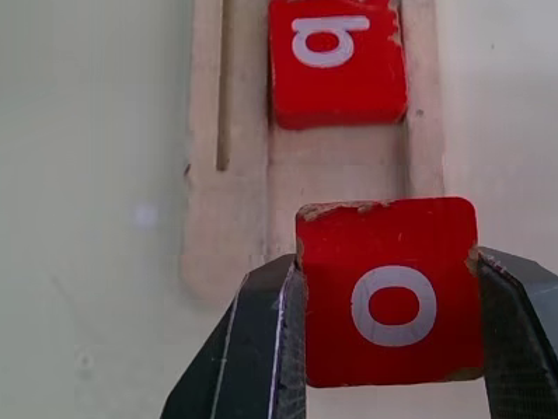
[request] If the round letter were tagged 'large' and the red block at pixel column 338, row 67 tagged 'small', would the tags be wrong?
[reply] Yes.
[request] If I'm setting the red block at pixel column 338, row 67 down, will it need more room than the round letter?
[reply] Yes.
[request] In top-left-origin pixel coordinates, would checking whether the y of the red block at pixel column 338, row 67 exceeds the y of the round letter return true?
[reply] No.
